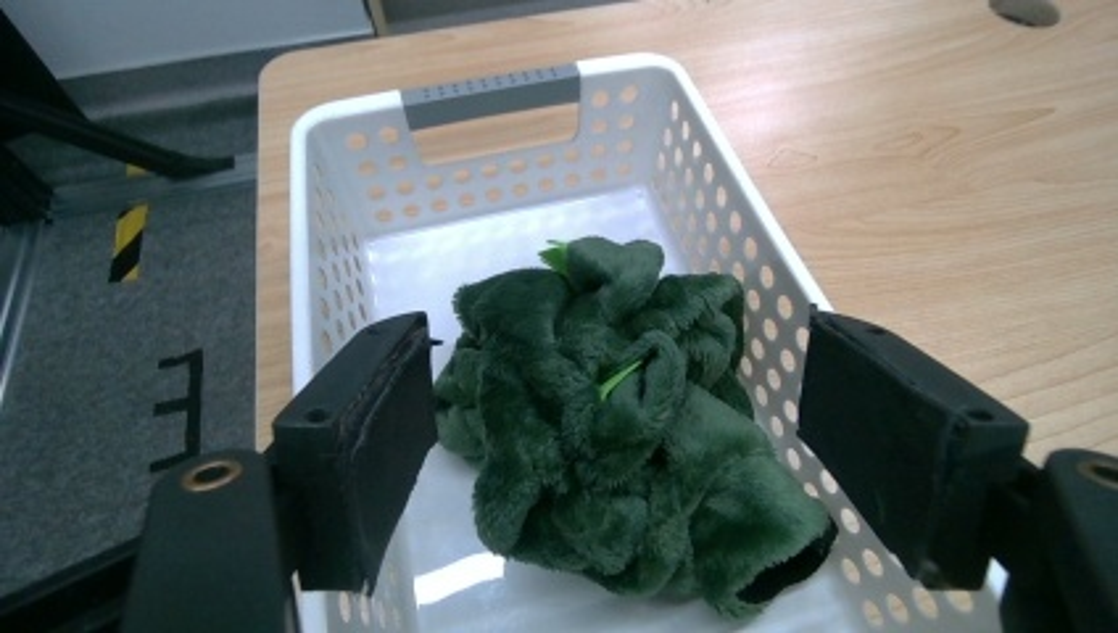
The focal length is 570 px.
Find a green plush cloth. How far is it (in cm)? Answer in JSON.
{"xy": [639, 494], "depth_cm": 17.5}
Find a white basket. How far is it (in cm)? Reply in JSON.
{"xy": [410, 228], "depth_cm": 29.6}
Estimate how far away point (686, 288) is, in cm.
19.2
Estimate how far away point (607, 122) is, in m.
0.276
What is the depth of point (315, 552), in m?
0.070
